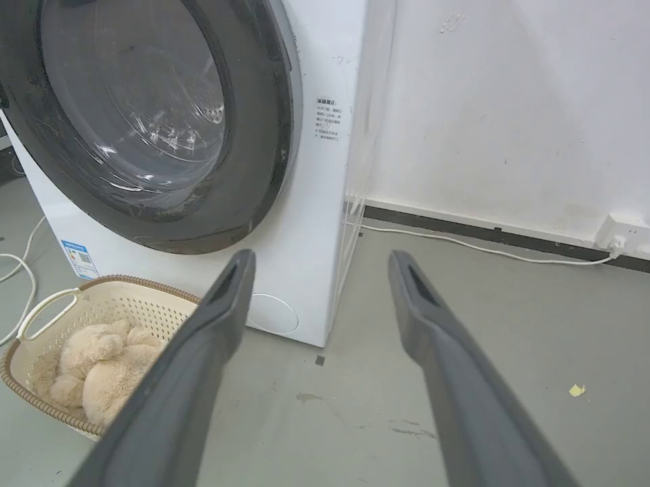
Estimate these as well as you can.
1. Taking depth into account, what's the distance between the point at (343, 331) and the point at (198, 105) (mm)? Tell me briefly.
It comes to 520 mm.
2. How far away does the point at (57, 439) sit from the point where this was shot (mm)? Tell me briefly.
It's 510 mm away.
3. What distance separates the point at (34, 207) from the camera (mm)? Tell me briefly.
Estimated at 1024 mm.
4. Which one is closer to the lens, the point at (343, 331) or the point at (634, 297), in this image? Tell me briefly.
Looks like the point at (343, 331).
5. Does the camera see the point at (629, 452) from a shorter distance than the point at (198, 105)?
no
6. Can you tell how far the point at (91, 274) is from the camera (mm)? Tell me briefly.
It's roughly 724 mm from the lens.
